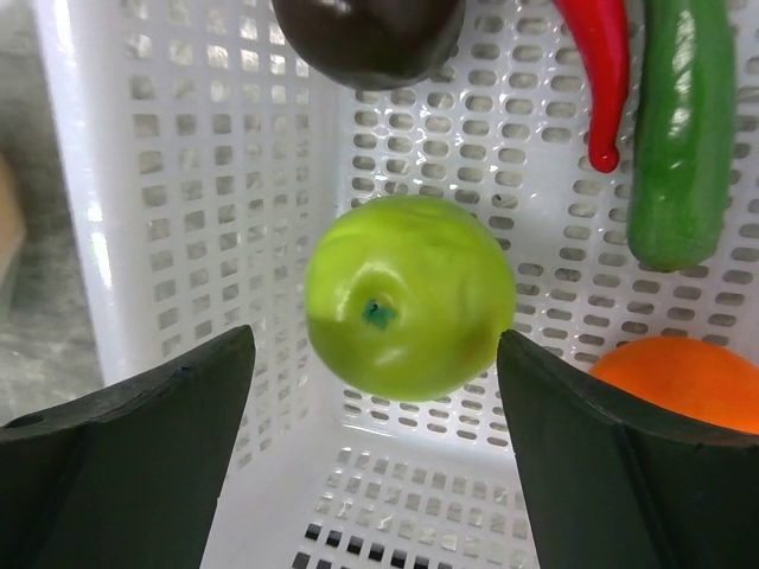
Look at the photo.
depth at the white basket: 15.6cm
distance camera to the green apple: 14.6cm
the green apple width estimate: 7.5cm
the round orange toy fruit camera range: 15.7cm
